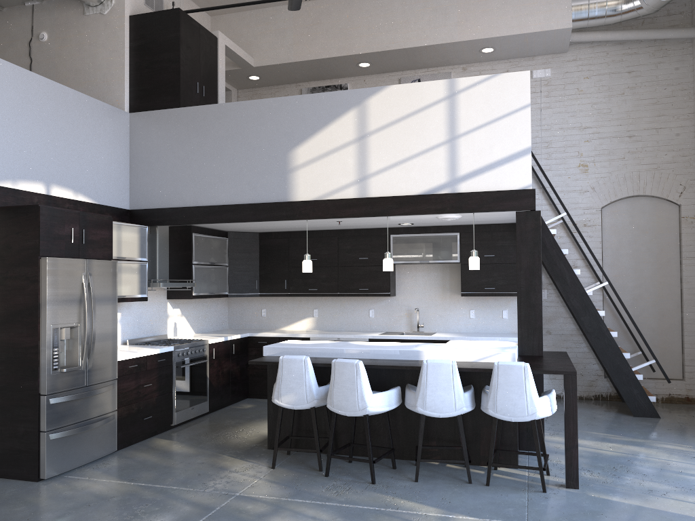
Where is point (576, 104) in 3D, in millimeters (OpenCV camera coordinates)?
(3044, -2203, 7997)

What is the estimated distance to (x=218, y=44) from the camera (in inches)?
296

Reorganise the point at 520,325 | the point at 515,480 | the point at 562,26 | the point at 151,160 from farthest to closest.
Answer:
the point at 562,26
the point at 151,160
the point at 520,325
the point at 515,480

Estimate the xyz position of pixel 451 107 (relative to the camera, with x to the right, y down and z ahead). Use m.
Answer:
(1.00, -1.55, 5.76)

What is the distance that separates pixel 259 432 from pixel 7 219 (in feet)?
10.2

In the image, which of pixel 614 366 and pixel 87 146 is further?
pixel 614 366

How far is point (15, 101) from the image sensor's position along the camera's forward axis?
5.31m

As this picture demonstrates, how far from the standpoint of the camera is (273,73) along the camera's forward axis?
8749 millimetres

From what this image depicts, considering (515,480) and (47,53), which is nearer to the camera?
(515,480)

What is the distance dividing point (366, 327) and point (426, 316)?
861mm

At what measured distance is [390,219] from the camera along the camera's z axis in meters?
6.98

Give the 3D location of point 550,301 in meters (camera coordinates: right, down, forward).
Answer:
(2.71, 0.42, 8.04)

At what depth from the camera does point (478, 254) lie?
7.61 m

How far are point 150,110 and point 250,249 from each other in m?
2.41

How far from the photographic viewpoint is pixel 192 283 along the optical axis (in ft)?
23.3

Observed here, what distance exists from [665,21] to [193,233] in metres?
6.58

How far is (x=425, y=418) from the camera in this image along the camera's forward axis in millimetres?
5190

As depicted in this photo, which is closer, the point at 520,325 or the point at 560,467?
the point at 560,467

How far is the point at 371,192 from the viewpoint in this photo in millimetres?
5973

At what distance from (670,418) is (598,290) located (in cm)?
184

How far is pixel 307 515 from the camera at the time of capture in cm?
400

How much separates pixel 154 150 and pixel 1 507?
12.9ft

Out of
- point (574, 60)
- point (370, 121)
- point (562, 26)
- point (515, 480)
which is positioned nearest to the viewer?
point (515, 480)
